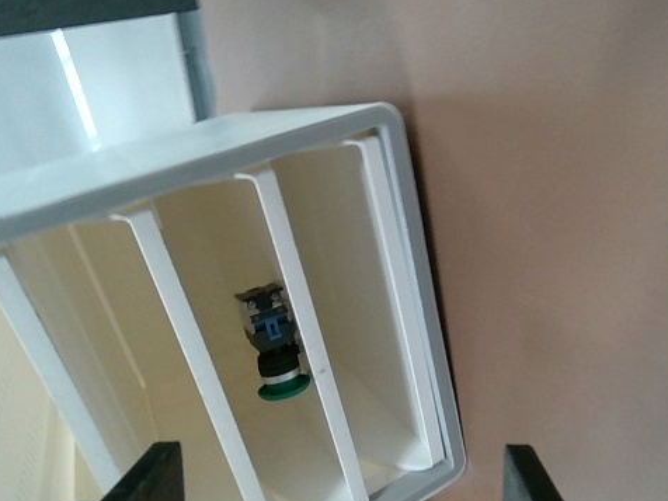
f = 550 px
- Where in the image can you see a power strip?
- Not in view
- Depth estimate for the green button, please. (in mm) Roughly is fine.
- 383 mm
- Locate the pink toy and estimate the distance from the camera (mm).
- Pink toy not found
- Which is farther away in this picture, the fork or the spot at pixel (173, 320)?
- No fork visible
